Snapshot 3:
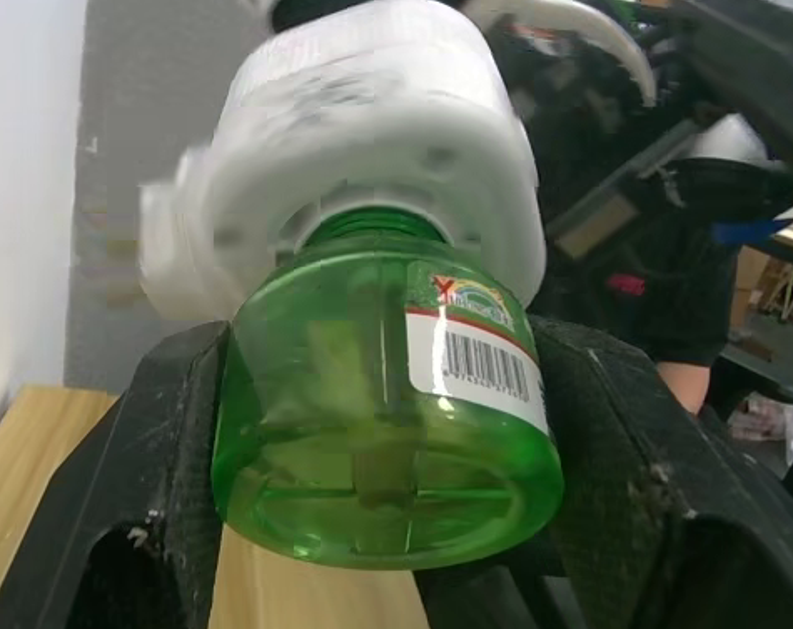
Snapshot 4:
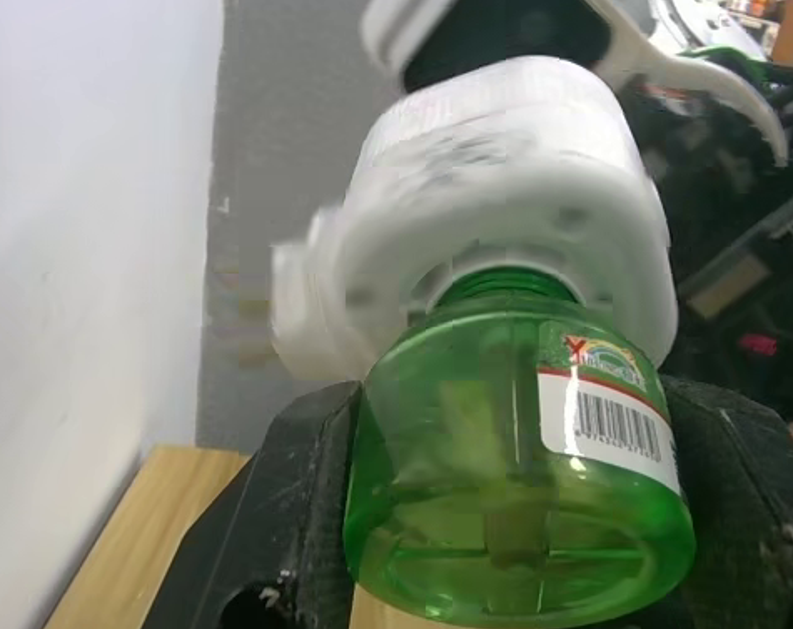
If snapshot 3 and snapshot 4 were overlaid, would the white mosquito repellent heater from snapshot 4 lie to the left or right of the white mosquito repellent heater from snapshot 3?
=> Right.
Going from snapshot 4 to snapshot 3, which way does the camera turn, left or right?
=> Right.
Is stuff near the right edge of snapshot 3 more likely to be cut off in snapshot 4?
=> Yes.
